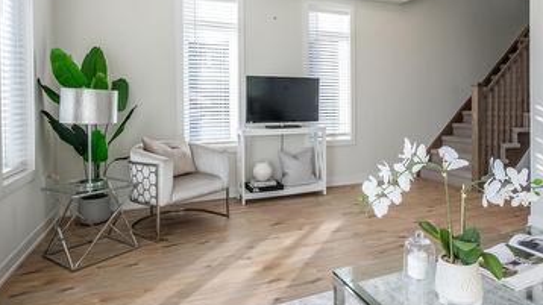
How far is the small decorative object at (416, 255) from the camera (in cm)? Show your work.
Opposite edges: (418, 229), (418, 280)
Physical span ~ 20.4 cm
Span in the image = 280 - 229 = 51 px
Focal length ~ 370 px
Depth = focal length * physical span / span in the image = 370 * 20.4 / 51 = 148.0 cm
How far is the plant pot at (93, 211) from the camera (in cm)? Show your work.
Opposite edges: (77, 209), (112, 209)
Physical span ~ 31.7 cm
Span in the image = 112 - 77 = 35 px
Depth = focal length * physical span / span in the image = 370 * 31.7 / 35 = 335.1 cm
